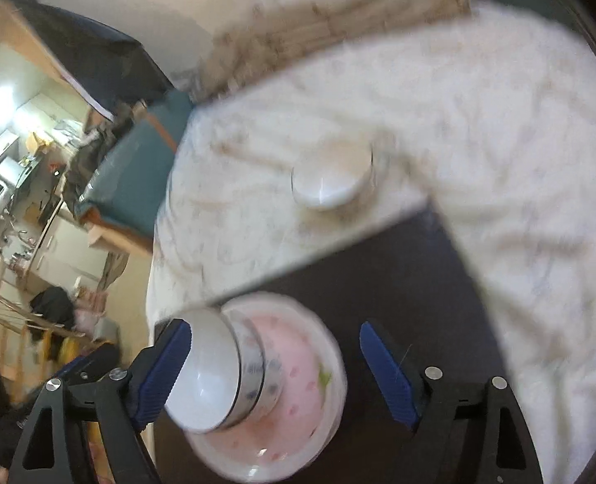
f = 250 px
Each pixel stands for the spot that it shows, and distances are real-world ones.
[request] Measure the straight-line distance from pixel x=272, y=463 to pixel x=303, y=130. Reply in plain English.
[reply] About 0.514 m, straight-line.
[request] How far does the camera sit from pixel x=303, y=130? Reply in plain English.
[reply] It's about 0.462 m away.
[request] camera to pixel x=376, y=302 distance pls
Reply in plain English.
[reply] 0.247 m, roughly.
